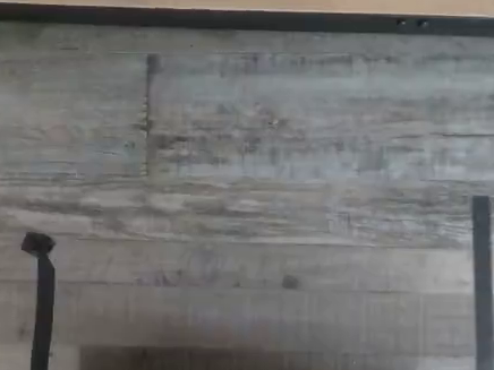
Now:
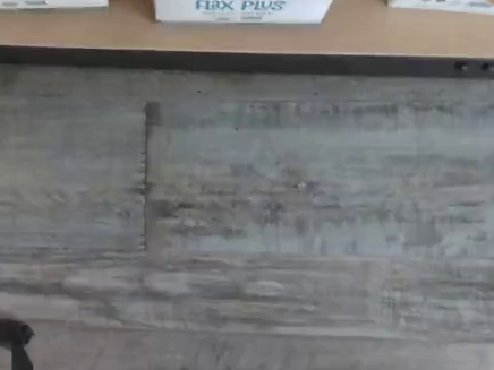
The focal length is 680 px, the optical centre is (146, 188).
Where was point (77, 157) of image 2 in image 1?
[91, 100]
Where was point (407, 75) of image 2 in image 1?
[360, 31]
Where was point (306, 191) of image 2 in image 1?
[278, 127]
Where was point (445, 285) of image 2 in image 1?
[390, 202]
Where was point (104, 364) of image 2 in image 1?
[113, 269]
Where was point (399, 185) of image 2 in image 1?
[353, 121]
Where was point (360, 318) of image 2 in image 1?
[321, 229]
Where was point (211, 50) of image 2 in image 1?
[201, 7]
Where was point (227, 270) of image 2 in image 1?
[213, 192]
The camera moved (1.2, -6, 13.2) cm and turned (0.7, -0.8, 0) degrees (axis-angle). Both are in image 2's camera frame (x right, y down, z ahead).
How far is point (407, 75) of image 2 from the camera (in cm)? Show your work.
In image 1: (360, 31)
Lens distortion: small
Corrected for the turn = (360, 31) rotated by (-0.7, 0.8, 0) degrees = (370, 39)
Disparity in x = 370 - 407 = -37 px
Pixels from centre = 370 - 146 = 224 px
Depth = (focal length · move right - pixels from centre · move ahead) / disparity = (680 · 1.2 - 224 · 13.2) / (-37) = (816 - 2956.8) / (-37) = -2140.8 / (-37) = 57.9 cm
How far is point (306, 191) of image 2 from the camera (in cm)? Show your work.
In image 1: (278, 127)
Lens distortion: small
Corrected for the turn = (278, 127) rotated by (-0.7, 0.8, 0) degrees = (288, 135)
Disparity in y = 135 - 191 = -56 px
Pixels from centre = 135 - 188 = -53 px
Depth = (focal length · move down - pixels from centre · move ahead) / disparity = (680 · (-6) - (-53) · 13.2) / (-56) = (-4080 - (-699.6)) / (-56) = -3380.4 / (-56) = 60.4 cm
